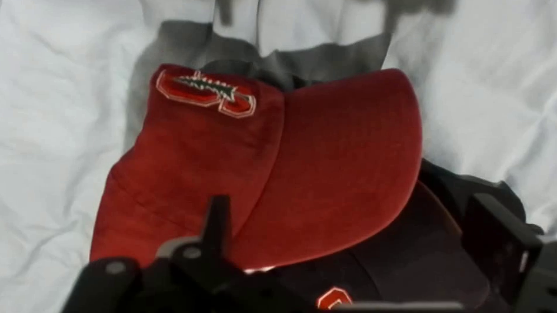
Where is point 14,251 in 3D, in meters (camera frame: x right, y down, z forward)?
(-0.292, 0.106, 0.469)

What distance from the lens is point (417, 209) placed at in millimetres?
293

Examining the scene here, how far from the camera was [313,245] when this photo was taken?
0.215 m

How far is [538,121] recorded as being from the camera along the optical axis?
305 mm

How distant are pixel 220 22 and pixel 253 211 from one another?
0.444 feet

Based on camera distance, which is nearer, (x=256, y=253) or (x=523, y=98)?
(x=256, y=253)

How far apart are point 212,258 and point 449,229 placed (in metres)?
0.222

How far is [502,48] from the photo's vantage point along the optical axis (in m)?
0.270

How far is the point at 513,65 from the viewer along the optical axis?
0.276 meters

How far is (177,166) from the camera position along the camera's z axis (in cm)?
21.7

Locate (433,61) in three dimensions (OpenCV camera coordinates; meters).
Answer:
(0.099, -0.060, 0.279)

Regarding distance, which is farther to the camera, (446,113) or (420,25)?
(446,113)

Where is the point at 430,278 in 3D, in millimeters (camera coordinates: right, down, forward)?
(104, 83, 294)

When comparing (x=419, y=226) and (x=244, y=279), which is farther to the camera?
(x=419, y=226)

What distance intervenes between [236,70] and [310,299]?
0.167 m

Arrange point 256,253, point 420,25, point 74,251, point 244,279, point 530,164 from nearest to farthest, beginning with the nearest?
point 244,279 → point 256,253 → point 420,25 → point 530,164 → point 74,251

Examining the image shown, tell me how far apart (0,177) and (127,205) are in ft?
0.805

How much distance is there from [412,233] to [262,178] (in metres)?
0.131

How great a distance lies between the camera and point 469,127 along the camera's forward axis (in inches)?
12.09

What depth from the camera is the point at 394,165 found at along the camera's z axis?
217mm

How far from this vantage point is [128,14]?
0.943ft

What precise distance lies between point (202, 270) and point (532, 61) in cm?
25.7

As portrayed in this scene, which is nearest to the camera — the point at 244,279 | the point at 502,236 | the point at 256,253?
the point at 244,279
